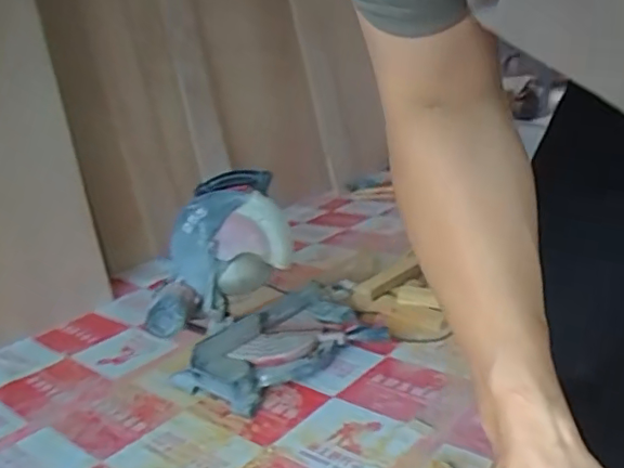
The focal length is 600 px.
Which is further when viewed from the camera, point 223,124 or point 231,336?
point 223,124

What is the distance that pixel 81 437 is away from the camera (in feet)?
4.088

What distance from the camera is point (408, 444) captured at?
1.103 meters

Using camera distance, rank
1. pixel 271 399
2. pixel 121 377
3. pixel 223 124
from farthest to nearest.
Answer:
1. pixel 223 124
2. pixel 121 377
3. pixel 271 399

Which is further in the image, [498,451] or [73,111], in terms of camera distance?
[73,111]

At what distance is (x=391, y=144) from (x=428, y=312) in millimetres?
1202

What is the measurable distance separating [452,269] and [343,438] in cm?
85.1

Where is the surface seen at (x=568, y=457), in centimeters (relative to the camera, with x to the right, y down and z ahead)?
(14.2, 12.4, 33.5)

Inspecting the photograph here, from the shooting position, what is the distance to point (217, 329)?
1.413 m

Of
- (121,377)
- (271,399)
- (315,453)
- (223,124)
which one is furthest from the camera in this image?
(223,124)

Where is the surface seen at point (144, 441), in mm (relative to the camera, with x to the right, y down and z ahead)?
(-335, 416, 1212)

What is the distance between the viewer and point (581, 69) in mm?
330

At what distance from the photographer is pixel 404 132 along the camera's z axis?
1.324 ft

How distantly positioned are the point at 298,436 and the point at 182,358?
446 mm

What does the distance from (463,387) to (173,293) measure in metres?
0.673

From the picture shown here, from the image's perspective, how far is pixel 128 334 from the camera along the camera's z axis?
1.641 meters

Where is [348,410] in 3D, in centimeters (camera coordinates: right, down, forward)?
(7.4, 36.1, 123.8)

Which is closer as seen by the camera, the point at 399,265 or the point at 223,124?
the point at 399,265

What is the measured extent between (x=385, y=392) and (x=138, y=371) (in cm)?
61.8

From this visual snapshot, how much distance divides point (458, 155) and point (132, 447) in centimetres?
103.2

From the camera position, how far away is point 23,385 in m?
1.465

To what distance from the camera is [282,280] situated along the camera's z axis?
1945mm

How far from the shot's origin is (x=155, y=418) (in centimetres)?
128.1
